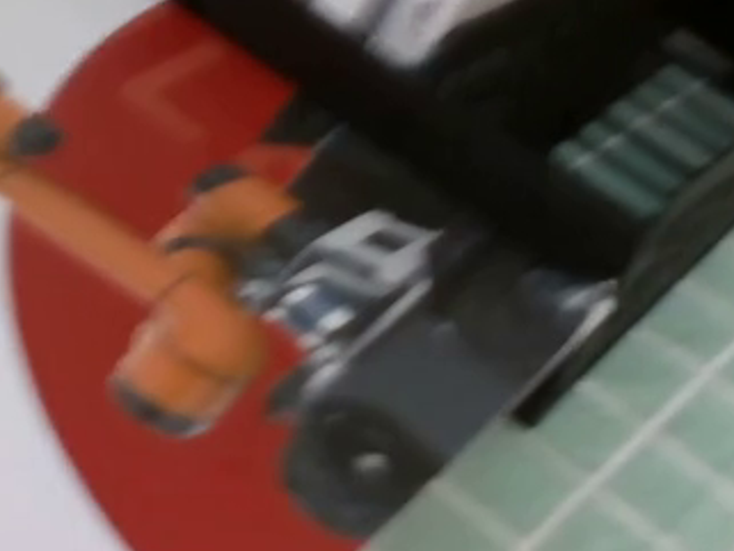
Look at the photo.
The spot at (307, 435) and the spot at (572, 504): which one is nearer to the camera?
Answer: Looks like the spot at (307, 435).
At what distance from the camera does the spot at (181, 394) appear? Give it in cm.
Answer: It's roughly 34.5cm from the lens.
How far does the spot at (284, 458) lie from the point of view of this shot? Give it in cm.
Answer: The spot at (284, 458) sits about 34.0cm away.
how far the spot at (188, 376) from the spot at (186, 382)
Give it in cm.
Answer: Just about 0.3cm.
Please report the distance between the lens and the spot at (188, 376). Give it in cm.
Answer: 35.1cm or so.
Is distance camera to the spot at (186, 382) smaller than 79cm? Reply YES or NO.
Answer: YES
